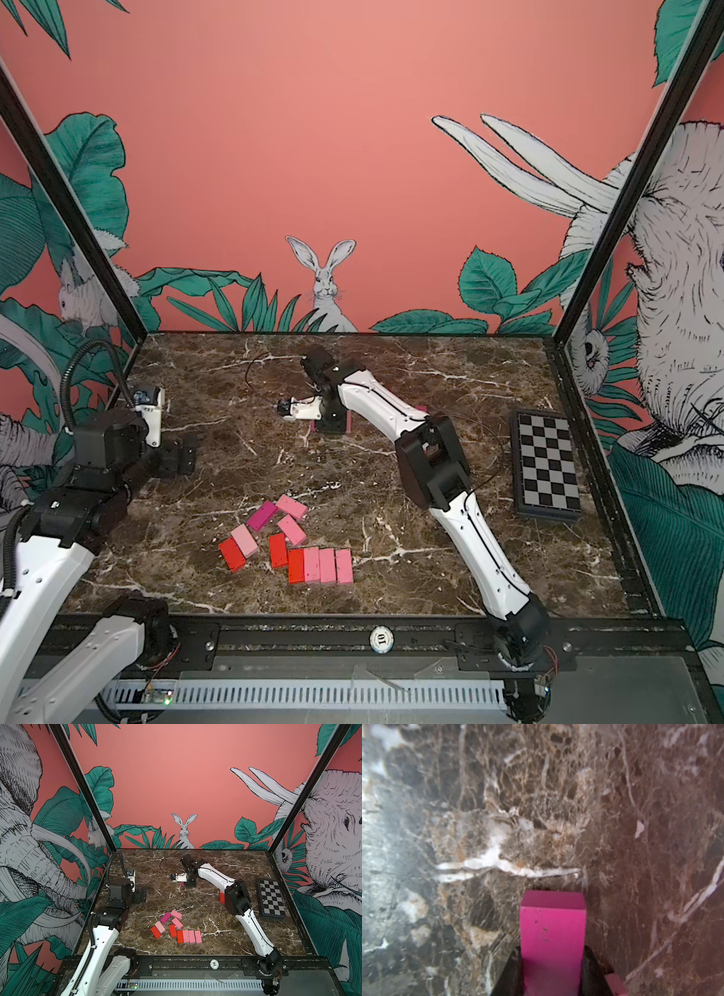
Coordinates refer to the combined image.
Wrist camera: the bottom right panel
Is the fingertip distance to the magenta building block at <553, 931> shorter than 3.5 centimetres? Yes.
